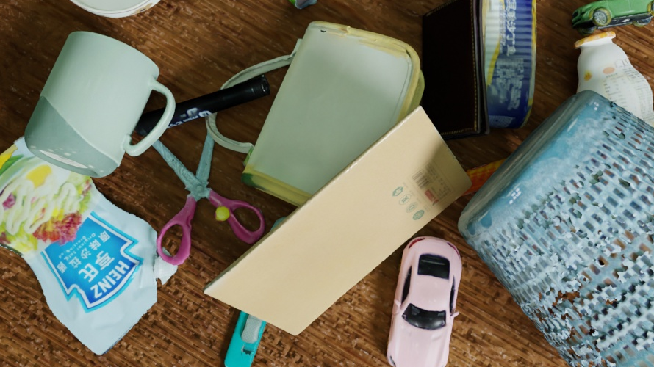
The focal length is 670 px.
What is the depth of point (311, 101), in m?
0.575
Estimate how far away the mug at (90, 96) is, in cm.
58.1
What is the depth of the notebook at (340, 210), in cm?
54.1
